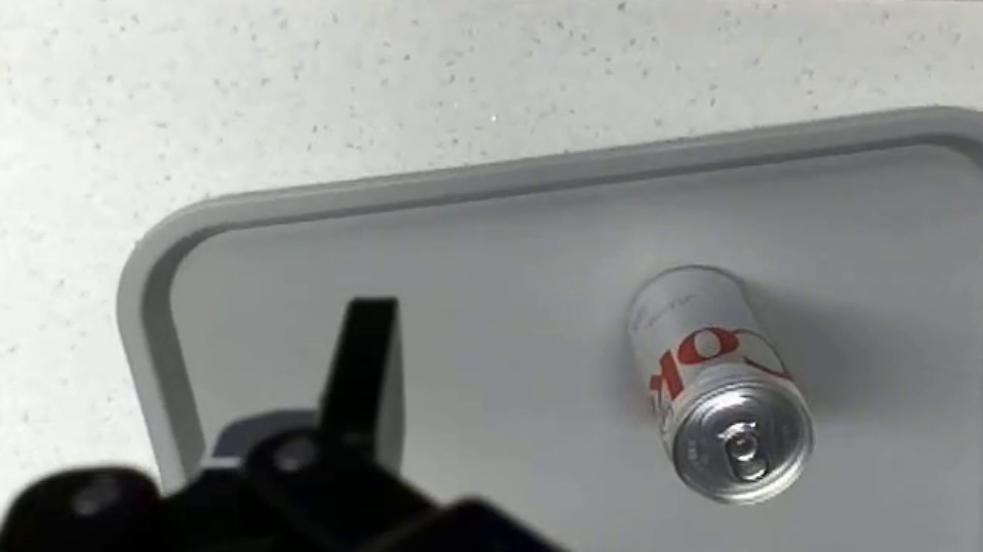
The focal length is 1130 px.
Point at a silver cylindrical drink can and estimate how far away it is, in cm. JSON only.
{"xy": [726, 402], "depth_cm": 42.2}
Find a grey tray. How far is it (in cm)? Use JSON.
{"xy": [878, 217], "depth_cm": 51.0}
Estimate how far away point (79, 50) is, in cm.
46.7
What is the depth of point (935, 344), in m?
0.537
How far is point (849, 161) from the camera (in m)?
0.499
